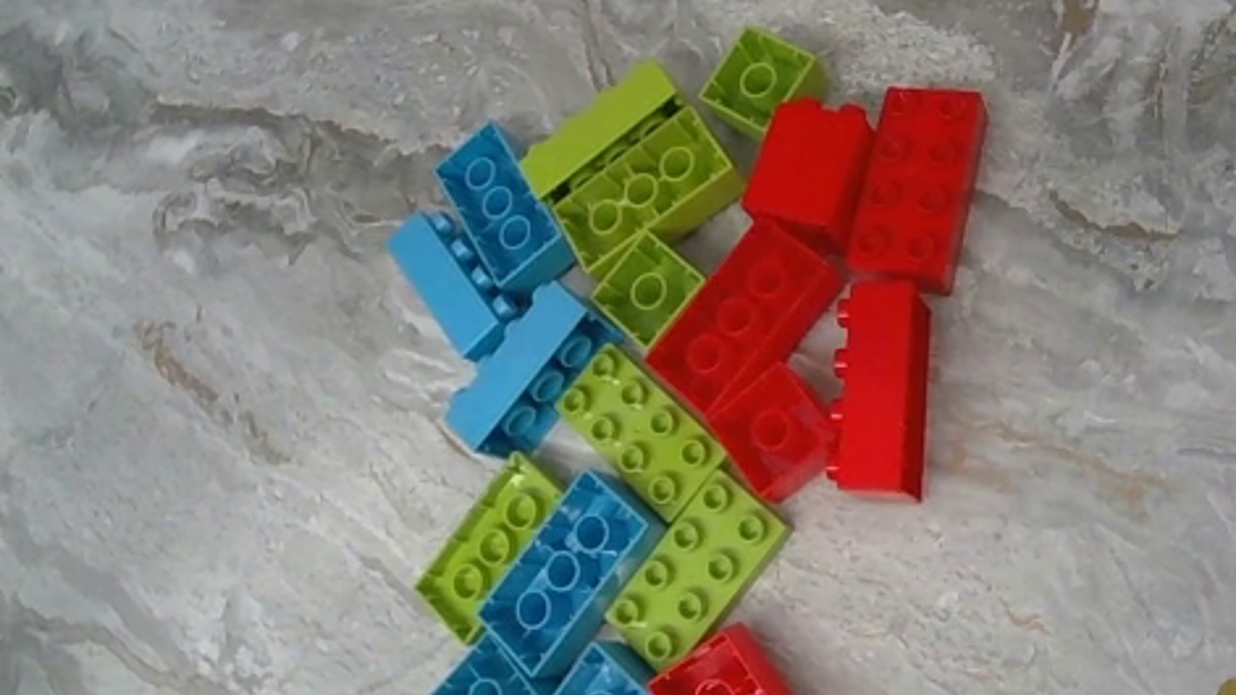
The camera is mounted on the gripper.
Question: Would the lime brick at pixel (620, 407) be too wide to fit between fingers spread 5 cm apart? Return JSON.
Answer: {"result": false}

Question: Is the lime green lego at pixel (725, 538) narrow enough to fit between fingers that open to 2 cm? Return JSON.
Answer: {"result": false}

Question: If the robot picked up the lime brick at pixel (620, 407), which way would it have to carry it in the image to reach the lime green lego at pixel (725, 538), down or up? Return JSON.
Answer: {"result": "down"}

